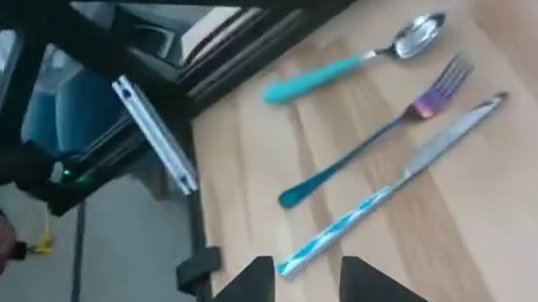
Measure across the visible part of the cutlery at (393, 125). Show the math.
Actual size ≈ 19.3 cm
Edge pixels: (291, 207), (471, 65)
Size in pixels = √((471 − 291)² + (207 − 65)²) = 229 px
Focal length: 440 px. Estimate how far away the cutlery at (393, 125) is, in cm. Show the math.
Depth = focal length × actual size / size in pixels = 440 × 19.3 / 229 = 37.1 cm
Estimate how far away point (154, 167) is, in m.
0.604
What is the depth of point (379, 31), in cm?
42.9
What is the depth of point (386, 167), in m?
0.366
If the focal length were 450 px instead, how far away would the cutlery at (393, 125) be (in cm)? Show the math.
Depth = focal length × actual size / size in pixels = 450 × 19.3 / 229 = 37.9 cm
